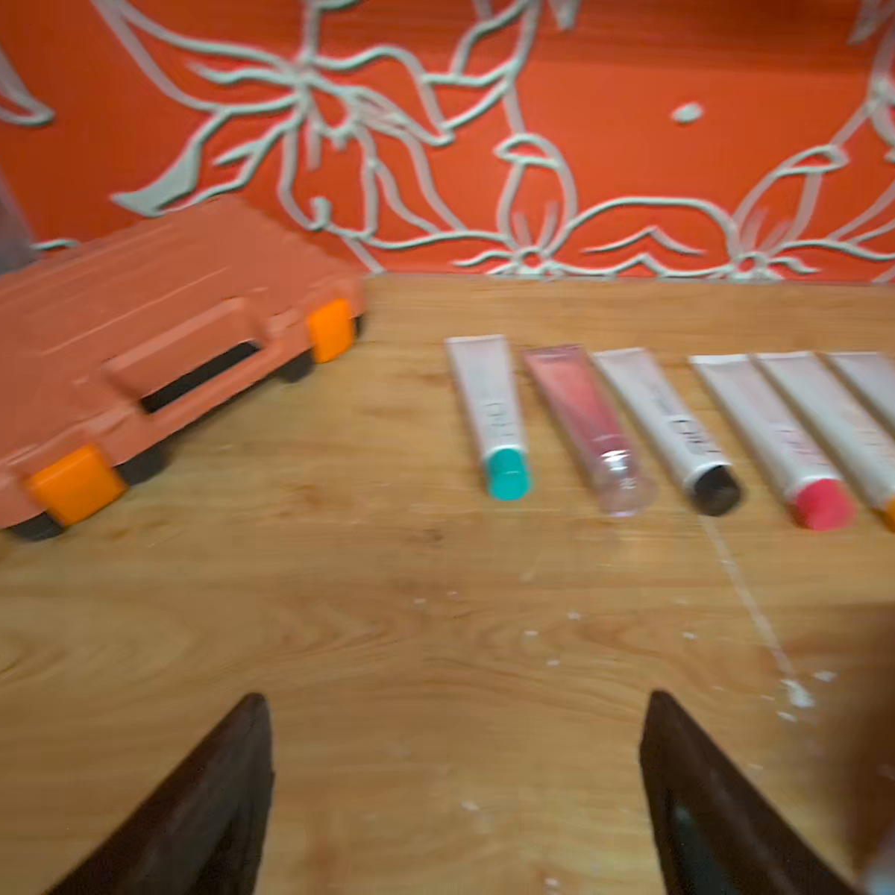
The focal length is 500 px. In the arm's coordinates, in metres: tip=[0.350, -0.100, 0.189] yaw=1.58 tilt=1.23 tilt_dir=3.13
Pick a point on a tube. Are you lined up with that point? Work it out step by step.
Tube: at (559, 368)
Where the gripper would land if it went straight down: (427, 846)
Error right in the image ≈ 0.100 m
Error up in the image ≈ 0.290 m
Image right, in the arm's axes = (cos(yaw), sin(yaw)) = (cos(1.58), sin(1.58)) = (-0.009, 1.000)
Image up, in the arm's axes = (-sin(yaw), cos(yaw)) = (-1.000, -0.009)
Move = error right × image right + error up × image up = 0.100 × (-0.009, 1.000) + 0.290 × (-1.000, -0.009) = (-0.291, 0.097) m
New position = tip + move = (0.350, -0.100) + (-0.291, 0.097) = (0.059, -0.003) m
Length of the move = √((-0.291)² + 0.097²) = 0.307 m
Lined up (within 0.02 m)? 0.307 ≥ 0.02, so no
